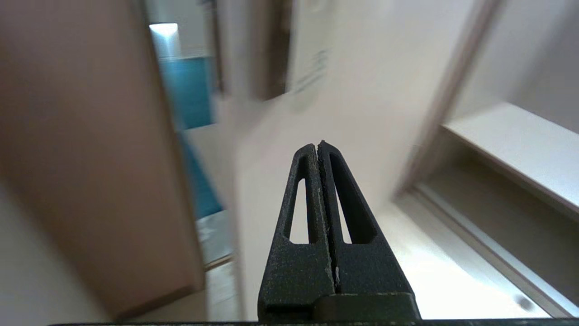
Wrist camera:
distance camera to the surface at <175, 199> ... 79.3 centimeters
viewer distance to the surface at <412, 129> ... 103.0 centimeters
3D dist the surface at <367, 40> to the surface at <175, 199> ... 60.7 centimeters
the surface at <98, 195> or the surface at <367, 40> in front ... the surface at <367, 40>
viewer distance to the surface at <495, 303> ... 107.2 centimeters
